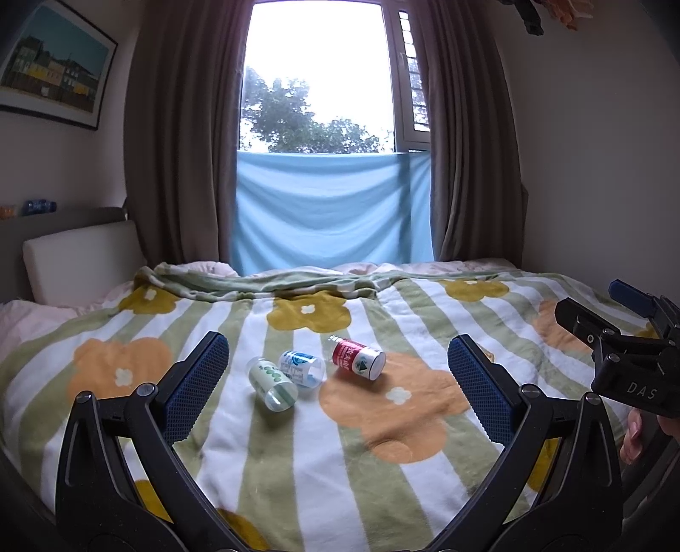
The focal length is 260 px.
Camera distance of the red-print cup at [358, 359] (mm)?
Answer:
~470 mm
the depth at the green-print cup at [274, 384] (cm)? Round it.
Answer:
~38 cm
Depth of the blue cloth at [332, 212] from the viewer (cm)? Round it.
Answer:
~131 cm
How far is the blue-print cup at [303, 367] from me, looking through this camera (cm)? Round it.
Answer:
~44 cm
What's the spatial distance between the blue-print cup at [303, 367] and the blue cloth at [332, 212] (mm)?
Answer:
~974 mm
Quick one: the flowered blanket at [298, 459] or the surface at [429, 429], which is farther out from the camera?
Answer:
the surface at [429, 429]
